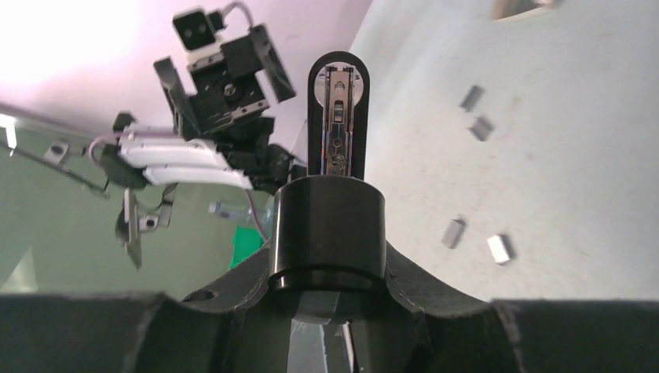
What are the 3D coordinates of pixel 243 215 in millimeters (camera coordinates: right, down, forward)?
(-269, 91, 1059)

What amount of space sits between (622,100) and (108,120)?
0.974 m

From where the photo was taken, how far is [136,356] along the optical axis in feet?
0.099

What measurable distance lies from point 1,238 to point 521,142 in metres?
1.412

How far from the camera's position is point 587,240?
0.718 feet

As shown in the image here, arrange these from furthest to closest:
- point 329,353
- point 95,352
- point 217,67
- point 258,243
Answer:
point 258,243
point 329,353
point 217,67
point 95,352

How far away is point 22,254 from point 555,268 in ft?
4.827

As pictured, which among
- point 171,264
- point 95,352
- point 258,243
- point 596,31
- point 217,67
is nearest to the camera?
point 95,352

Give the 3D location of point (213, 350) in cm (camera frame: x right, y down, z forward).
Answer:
(-1.5, 2.2, 4.4)

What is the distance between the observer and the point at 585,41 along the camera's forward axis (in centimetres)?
25.2

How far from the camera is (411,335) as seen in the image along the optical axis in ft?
0.159

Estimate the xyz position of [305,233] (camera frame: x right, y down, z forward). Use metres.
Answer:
(-0.006, 0.012, 0.085)

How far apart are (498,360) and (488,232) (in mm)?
291

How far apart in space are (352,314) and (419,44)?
0.465 m

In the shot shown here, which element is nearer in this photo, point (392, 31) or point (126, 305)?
point (126, 305)

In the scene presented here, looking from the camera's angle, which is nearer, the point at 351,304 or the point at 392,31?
the point at 351,304

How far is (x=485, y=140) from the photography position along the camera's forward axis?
0.322 metres

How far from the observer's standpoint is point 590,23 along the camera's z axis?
0.252 metres

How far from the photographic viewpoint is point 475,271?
295 mm

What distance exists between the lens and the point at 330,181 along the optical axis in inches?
3.62

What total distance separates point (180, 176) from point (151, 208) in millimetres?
491

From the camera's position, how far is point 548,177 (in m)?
0.254

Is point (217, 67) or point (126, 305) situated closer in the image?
point (126, 305)
